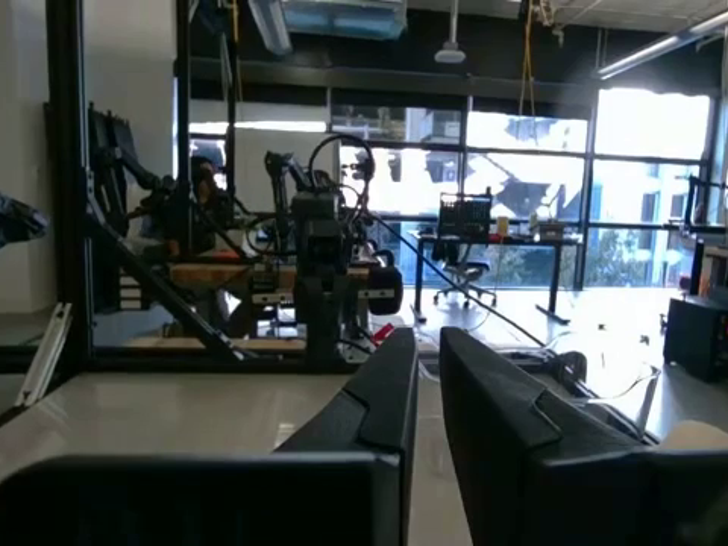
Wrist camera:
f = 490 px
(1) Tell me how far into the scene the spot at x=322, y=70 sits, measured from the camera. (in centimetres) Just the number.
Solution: 430.8
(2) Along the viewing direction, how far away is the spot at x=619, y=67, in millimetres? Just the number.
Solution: 4313
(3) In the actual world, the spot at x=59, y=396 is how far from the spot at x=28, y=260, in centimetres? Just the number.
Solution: 348.1
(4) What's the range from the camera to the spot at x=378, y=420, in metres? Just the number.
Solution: 0.065
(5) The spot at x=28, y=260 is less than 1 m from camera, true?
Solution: No.
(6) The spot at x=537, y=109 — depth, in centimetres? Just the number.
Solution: 443.1
